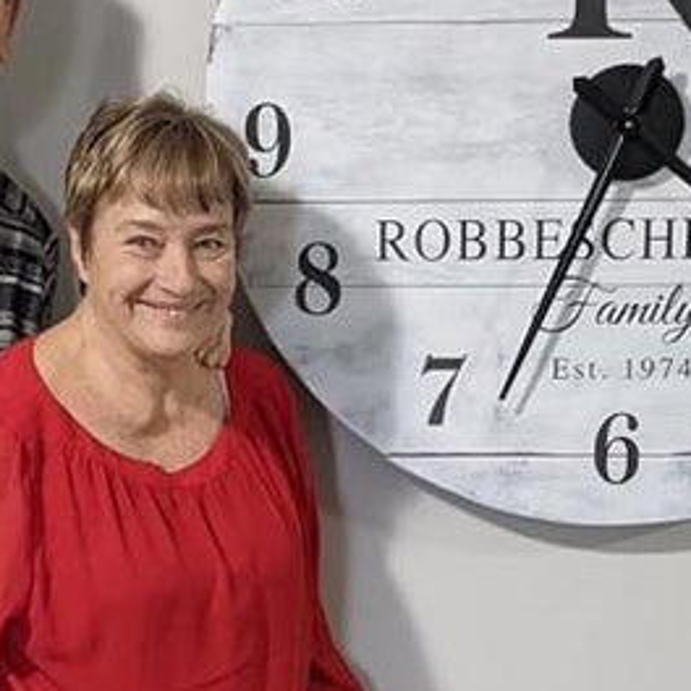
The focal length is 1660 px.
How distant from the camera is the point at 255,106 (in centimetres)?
131

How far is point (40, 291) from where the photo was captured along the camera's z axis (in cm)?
131

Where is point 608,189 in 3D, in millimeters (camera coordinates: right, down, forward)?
(209, -124, 1326)

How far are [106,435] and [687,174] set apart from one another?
19.8 inches

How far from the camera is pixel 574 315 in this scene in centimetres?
134

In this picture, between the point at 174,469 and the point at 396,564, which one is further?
the point at 396,564

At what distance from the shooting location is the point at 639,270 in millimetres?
1337

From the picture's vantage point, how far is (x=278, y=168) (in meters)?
1.32

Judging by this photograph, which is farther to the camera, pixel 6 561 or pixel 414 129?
pixel 414 129

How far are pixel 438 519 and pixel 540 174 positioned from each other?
305 millimetres

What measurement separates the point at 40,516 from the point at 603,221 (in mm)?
511

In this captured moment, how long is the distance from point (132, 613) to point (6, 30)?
1.46 feet

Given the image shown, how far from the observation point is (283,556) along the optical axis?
119 cm

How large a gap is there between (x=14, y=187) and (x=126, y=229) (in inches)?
8.8

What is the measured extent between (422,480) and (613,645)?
0.23 meters

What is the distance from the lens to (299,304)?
4.39ft

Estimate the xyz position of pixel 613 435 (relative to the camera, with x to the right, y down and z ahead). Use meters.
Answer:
(0.22, 0.07, 1.35)

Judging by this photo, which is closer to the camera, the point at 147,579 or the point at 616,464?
the point at 147,579

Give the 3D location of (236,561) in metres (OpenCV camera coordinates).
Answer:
(-0.08, 0.15, 1.16)

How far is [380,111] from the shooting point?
1.32m

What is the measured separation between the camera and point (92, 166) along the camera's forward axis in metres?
1.14
